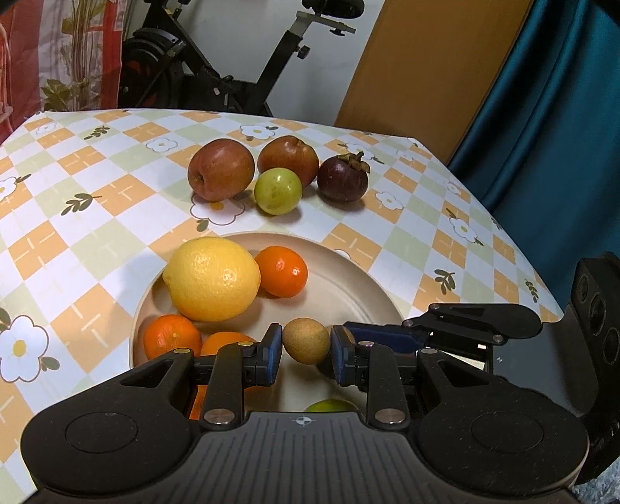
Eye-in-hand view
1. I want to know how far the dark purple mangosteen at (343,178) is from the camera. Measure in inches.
Around 11.7 in
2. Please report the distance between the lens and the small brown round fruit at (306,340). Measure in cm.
Around 13.6 cm
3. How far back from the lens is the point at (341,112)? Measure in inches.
Around 24.7 in
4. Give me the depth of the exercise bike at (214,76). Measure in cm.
Around 71.8 cm
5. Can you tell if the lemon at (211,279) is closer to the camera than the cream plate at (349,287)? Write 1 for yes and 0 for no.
1
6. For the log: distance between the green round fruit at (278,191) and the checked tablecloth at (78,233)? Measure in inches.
Around 7.6 in
